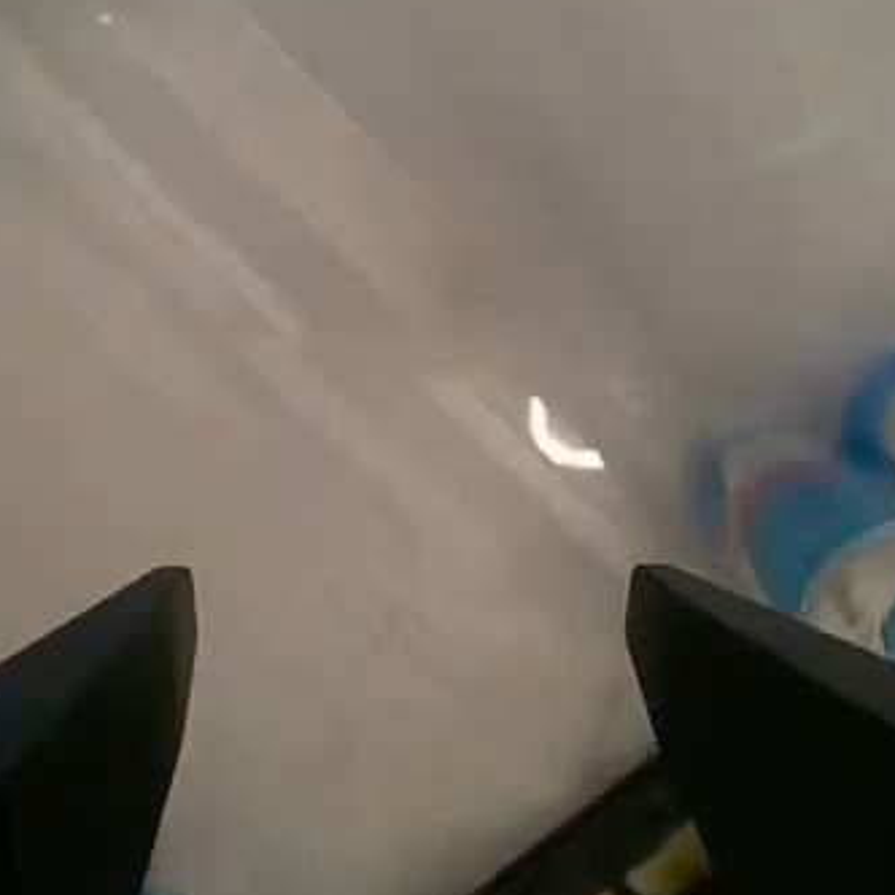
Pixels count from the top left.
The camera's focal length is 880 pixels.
Question: Tell me the sideways offset of the can @ (858, 556) relative to the end effector.
(A) left: 11.2 cm
(B) right: 11.2 cm
Answer: B

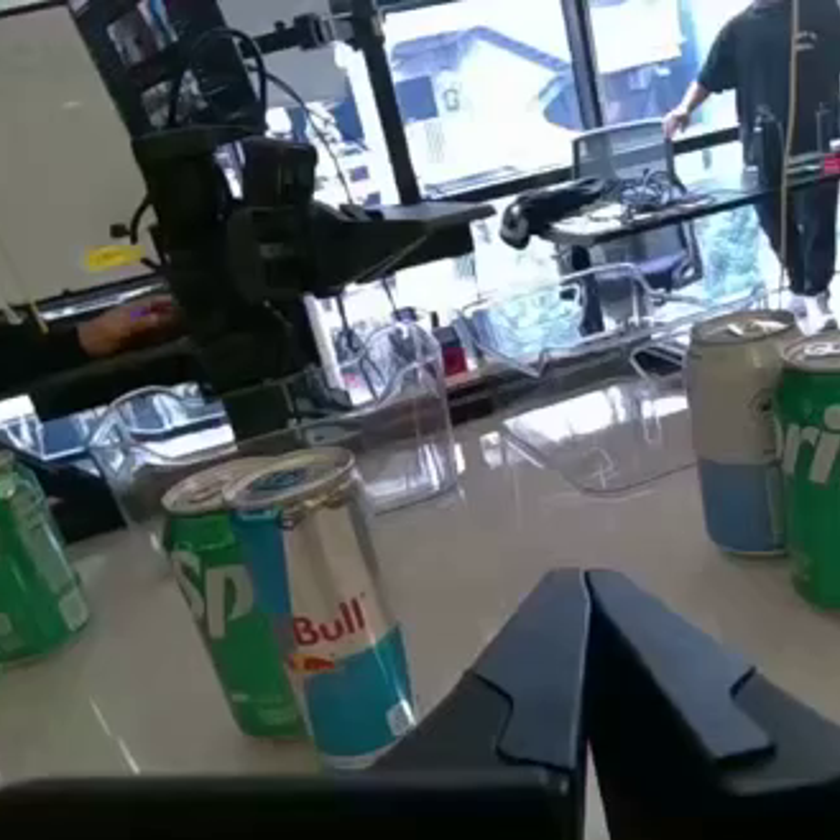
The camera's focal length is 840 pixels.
Question: Tell me the sideways offset of the silver can @ (734, 358) relative to the end effector.
(A) left: 9.9 cm
(B) right: 9.9 cm
Answer: B

